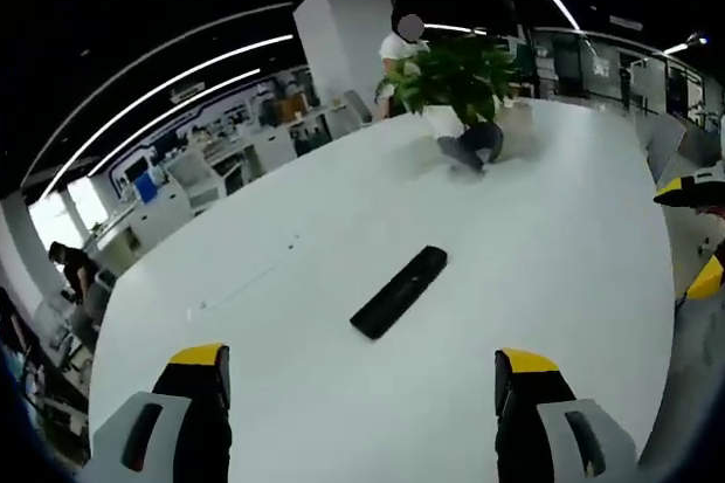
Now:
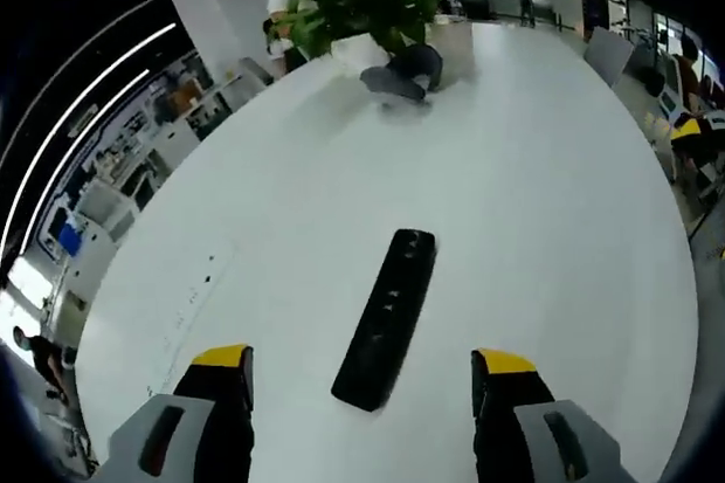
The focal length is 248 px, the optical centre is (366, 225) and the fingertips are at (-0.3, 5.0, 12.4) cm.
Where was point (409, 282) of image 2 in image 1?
[423, 274]
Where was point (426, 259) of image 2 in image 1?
[439, 265]
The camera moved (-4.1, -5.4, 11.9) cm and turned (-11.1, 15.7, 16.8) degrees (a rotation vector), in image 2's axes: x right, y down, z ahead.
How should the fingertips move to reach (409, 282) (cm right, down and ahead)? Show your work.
In image 1: (423, 274)
Lens distortion: small
Without the rotation = (423, 274) rotated by (11.1, -15.7, -16.8) degrees = (359, 217)
Disparity in y = 217 - 282 = -65 px
Pixels from centre = 217 - 225 = -8 px
Depth = (focal length * move down - pixels from centre * move ahead) / disparity = (248 * (-5.4) - (-8) * 11.9) / (-65) = (-1339.2 - (-95.2)) / (-65) = -1244 / (-65) = 19.1 cm
Right of the camera ~ 3.5 cm
Down from the camera ~ 4.5 cm
From the fingertips = (right, down, depth) - fingertips = (3.5, 4.5, 19.1) - (-0.3, 5.0, 12.4) = (3.8, -0.5, 6.7) cm
Between the fingers? no
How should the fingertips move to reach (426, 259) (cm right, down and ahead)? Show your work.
In image 1: (439, 265)
Lens distortion: small
Without the rotation = (439, 265) rotated by (11.1, -15.7, -16.8) degrees = (371, 204)
Disparity in x = 371 - 426 = -55 px
Pixels from centre = 371 - 366 = 5 px
Depth = (focal length * move right - pixels from centre * move ahead) / disparity = (248 * (-4.1) - 5 * 11.9) / (-55) = (-1016.8 - 59.5) / (-55) = -1076.3 / (-55) = 19.6 cm
Right of the camera ~ 4.9 cm
Down from the camera ~ 2.7 cm
From the fingertips = (right, down, depth) - fingertips = (4.9, 2.7, 19.6) - (-0.3, 5.0, 12.4) = (5.2, -2.3, 7.2) cm
Between the fingers? no
